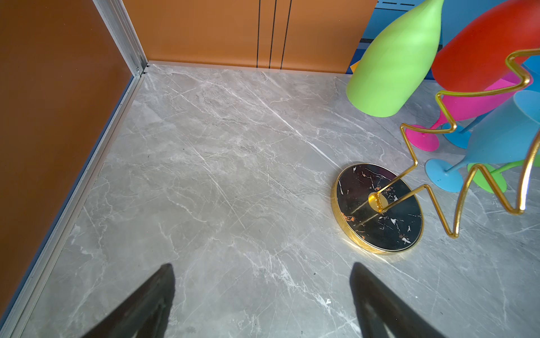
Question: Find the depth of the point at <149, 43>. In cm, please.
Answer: 52.0 cm

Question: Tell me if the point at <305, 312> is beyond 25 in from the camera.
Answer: no

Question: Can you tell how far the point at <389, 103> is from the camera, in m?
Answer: 0.247 m

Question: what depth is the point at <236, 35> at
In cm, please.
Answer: 50.3 cm

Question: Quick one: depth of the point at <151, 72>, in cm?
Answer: 49.8 cm

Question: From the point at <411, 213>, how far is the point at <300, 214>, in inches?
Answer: 7.6 in

